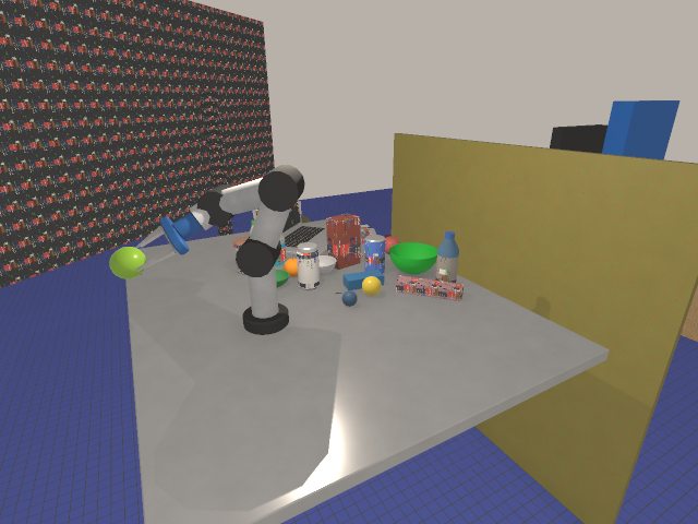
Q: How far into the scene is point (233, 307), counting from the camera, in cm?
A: 110.8
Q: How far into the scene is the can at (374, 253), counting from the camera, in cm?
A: 126.3
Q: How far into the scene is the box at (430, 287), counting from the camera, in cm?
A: 114.3
